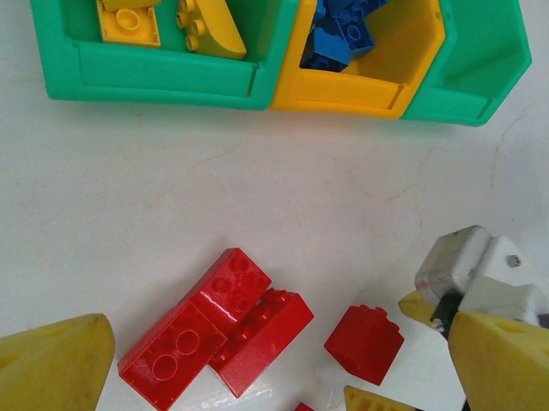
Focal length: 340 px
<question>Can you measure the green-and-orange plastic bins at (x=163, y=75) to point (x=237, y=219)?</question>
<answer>Approximately 0.098 m.</answer>
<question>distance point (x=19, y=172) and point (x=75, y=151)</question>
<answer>Approximately 0.028 m.</answer>
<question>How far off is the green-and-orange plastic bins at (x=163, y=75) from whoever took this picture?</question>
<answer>Approximately 0.177 m.</answer>
